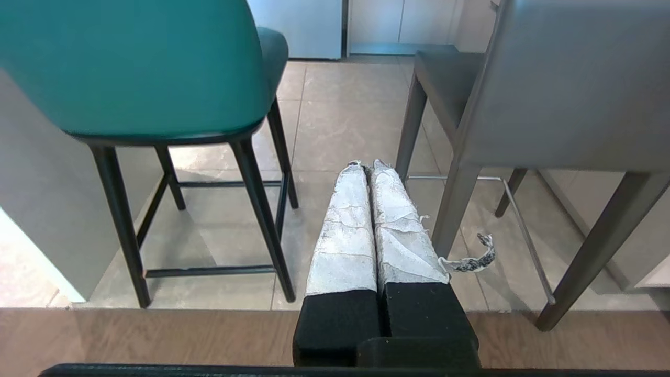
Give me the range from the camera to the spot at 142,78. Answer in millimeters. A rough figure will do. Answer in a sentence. I'd say 472 mm.
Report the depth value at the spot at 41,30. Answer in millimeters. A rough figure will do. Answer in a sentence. It's 413 mm away.
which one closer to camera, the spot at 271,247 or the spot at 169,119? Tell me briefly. The spot at 169,119, I think.
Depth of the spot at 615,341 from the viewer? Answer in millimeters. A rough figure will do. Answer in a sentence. The depth is 868 mm.
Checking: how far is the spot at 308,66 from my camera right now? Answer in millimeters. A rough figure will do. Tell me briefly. 2106 mm.
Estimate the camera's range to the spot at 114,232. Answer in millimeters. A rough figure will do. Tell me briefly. Looks like 1034 mm.
